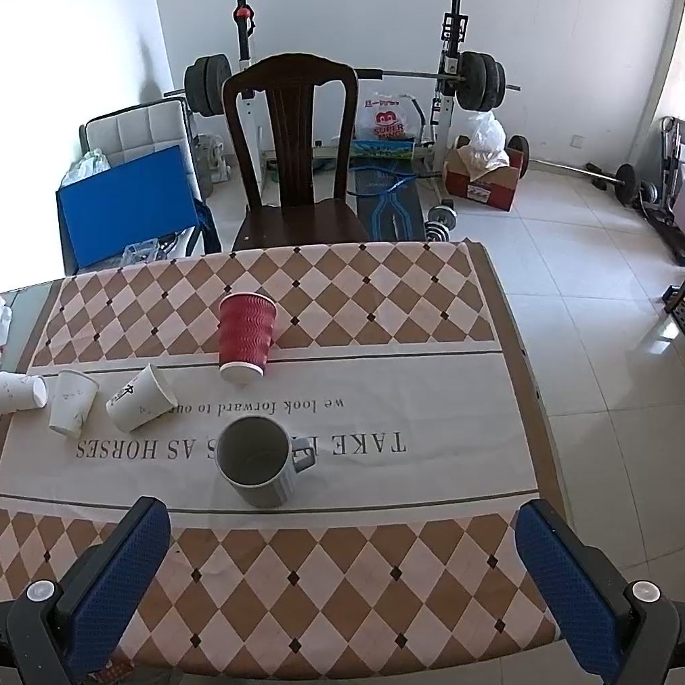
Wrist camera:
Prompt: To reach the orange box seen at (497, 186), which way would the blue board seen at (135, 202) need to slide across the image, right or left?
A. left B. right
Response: B

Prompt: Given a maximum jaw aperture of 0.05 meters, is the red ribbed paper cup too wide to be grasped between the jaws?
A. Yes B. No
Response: A

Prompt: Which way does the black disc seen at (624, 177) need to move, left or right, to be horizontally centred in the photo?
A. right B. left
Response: B

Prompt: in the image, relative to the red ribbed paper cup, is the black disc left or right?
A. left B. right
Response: B

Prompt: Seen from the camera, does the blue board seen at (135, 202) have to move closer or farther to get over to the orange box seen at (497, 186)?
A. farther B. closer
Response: A

